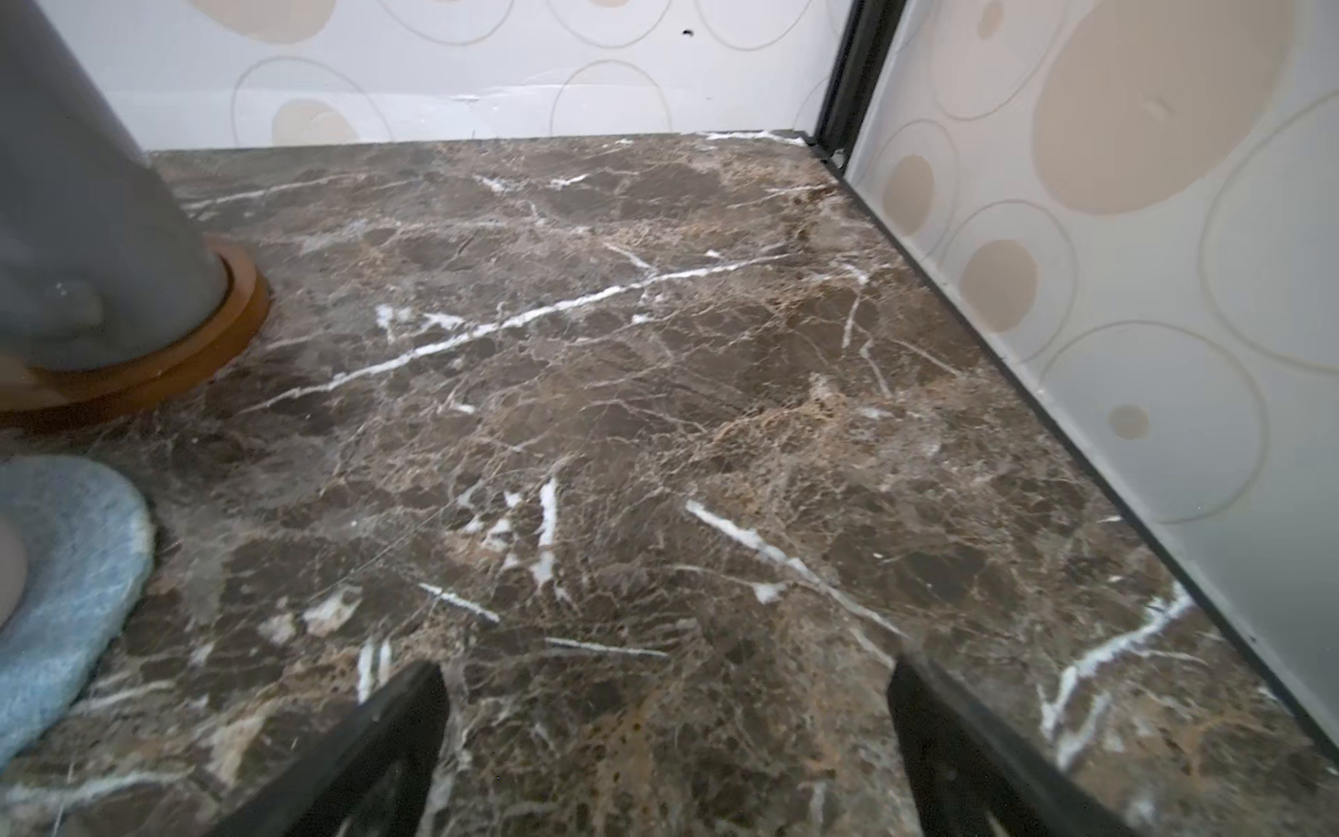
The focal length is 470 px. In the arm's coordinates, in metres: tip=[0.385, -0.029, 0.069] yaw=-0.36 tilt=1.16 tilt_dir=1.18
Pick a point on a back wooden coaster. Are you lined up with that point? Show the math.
Back wooden coaster: at (217, 342)
Where the gripper would land if lowered vertically: (652, 732)
Gap right in the image ≈ -0.189 m
Gap up in the image ≈ 0.130 m
Image right, in the arm's axes = (cos(yaw), sin(yaw)) = (cos(-0.36), sin(-0.36)) = (0.936, -0.352)
Image up, in the arm's axes = (-sin(yaw), cos(yaw)) = (0.352, 0.936)
Move = gap right * image right + gap up * image up = -0.189 * (0.936, -0.352) + 0.130 * (0.352, 0.936) = (-0.131, 0.188) m
Target = tip + move = (0.385, -0.029) + (-0.131, 0.188) = (0.254, 0.159) m
Length of the move = sqrt((-0.131)^2 + 0.188^2) = 0.229 m
Lined up (within 0.02 m)? 0.229 >= 0.02, so no
